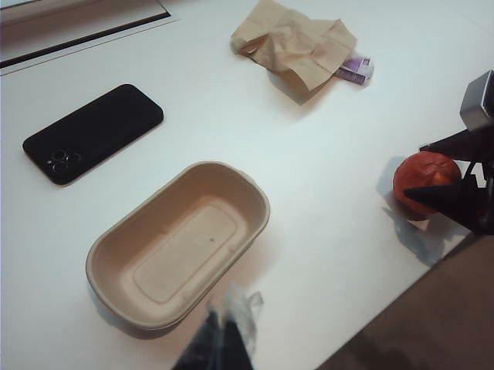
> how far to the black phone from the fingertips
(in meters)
0.413 metres
